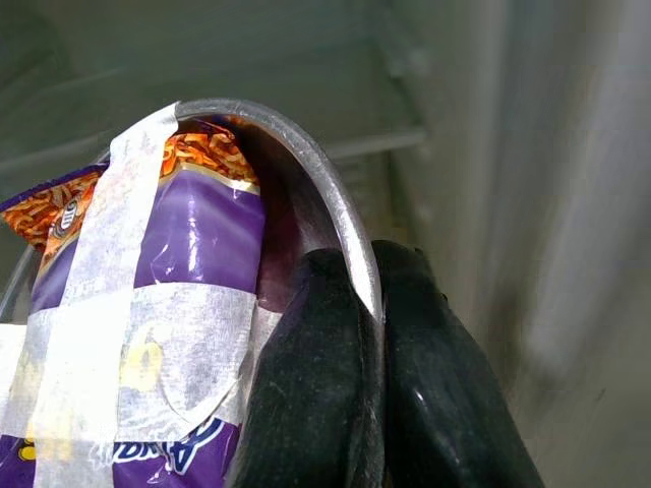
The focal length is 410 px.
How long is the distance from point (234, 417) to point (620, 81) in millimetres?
126

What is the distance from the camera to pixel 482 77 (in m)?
0.177

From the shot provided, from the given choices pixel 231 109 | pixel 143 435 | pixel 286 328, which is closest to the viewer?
pixel 286 328

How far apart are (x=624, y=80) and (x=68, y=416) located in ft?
0.533

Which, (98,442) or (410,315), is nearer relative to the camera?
(410,315)

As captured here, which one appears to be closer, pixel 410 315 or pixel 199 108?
pixel 410 315

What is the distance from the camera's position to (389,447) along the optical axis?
0.062 meters

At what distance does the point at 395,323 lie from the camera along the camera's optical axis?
0.216 ft

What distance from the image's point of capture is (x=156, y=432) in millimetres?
91

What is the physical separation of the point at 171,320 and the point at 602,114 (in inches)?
5.01

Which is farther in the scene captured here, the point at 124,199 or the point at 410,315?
the point at 124,199

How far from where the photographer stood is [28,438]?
0.106m

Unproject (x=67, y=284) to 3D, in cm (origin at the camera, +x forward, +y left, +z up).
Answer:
(11.8, 7.4, -1.3)

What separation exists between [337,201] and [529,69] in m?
0.105

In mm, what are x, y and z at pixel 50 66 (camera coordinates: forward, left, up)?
(446, 299, 191)

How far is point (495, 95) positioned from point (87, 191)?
0.161 metres

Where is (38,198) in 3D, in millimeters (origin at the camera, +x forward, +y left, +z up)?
(138, 97, 14)

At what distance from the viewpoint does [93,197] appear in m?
0.129

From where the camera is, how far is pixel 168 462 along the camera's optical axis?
0.089 metres

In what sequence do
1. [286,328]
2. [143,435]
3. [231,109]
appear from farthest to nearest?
[231,109] > [143,435] > [286,328]

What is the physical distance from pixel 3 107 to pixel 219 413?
0.433 metres

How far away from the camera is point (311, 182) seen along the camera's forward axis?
9.8 centimetres

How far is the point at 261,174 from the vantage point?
12.6cm
